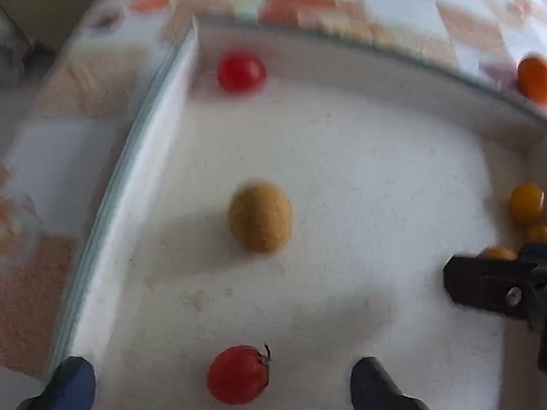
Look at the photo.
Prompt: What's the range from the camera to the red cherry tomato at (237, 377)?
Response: 11.3 cm

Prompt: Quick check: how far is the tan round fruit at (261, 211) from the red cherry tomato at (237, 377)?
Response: 5.5 cm

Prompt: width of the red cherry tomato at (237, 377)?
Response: 2.0 cm

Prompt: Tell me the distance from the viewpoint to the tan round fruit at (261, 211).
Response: 12.6 cm

